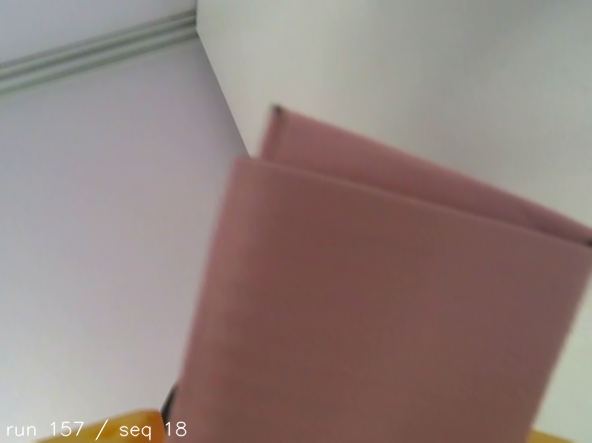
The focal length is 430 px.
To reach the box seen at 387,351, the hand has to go right.
